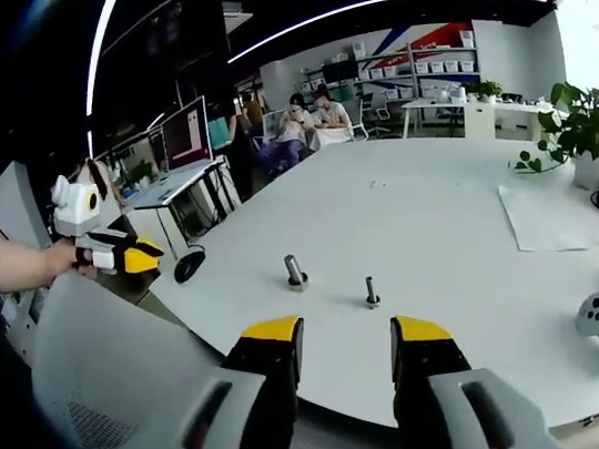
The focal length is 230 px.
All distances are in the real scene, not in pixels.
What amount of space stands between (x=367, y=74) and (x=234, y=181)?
180.63 inches

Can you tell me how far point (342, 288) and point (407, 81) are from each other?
19.374 ft

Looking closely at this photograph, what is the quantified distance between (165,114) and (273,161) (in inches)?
148.94

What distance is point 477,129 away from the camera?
6.990 ft

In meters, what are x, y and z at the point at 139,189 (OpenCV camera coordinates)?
(-2.250, -0.451, 2.660)

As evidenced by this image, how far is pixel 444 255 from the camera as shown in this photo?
35.8 centimetres

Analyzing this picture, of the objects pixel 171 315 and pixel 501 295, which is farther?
pixel 171 315

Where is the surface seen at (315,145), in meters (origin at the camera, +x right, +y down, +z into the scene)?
(0.192, -1.026, 2.931)

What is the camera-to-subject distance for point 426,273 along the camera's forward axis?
34.1cm

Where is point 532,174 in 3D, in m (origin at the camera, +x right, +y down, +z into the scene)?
(0.734, -0.157, 0.452)

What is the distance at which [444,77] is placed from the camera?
12.463 feet

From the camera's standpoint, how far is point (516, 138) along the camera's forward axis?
2.782 m

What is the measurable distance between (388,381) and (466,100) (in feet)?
12.203

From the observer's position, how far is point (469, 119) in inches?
84.20

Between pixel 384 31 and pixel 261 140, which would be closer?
pixel 261 140

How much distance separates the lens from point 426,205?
0.508m

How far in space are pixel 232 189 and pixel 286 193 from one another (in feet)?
6.468

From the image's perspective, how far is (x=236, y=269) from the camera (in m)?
0.515

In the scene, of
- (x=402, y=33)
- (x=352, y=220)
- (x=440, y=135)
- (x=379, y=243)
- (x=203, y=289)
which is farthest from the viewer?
(x=402, y=33)

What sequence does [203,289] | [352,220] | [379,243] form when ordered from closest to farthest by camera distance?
[379,243] → [203,289] → [352,220]

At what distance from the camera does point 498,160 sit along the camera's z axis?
0.598 m

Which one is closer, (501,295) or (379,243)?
(501,295)

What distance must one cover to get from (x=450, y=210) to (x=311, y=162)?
74.9 cm
